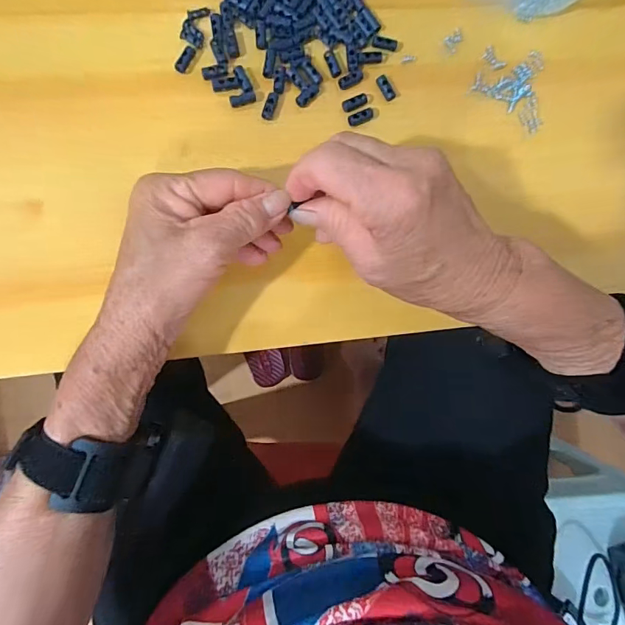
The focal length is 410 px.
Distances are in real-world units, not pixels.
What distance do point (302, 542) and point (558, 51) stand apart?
1.356ft

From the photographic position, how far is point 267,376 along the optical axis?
74.7cm

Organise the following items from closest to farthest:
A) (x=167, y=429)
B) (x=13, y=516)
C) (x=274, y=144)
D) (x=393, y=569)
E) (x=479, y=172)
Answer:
1. (x=13, y=516)
2. (x=393, y=569)
3. (x=274, y=144)
4. (x=479, y=172)
5. (x=167, y=429)

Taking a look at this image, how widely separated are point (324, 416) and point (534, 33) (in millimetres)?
629

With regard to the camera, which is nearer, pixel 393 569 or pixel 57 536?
pixel 57 536

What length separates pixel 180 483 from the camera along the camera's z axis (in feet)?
1.147

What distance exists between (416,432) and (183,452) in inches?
8.23

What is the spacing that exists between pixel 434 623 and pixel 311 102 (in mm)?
320

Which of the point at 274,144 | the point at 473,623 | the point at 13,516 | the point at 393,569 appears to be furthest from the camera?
the point at 274,144

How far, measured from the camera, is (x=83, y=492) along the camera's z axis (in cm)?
20.1

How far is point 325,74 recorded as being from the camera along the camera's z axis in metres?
0.292

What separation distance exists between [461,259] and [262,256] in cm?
11.7

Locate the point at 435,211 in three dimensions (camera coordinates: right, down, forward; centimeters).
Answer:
(5.5, -4.6, 18.9)

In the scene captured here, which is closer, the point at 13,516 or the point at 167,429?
the point at 13,516

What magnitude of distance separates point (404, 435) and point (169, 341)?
9.94 inches

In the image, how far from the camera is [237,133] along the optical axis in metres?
0.282

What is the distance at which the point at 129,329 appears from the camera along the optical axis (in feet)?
0.654

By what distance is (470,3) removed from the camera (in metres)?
0.317

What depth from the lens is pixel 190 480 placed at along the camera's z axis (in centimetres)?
35.5

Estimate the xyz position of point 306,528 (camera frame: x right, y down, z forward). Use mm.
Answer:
(-6, 149, 295)

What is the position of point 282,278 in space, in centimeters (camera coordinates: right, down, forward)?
(-2.2, -2.4, 28.4)

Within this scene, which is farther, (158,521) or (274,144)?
(158,521)

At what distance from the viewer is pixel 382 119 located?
0.985 ft
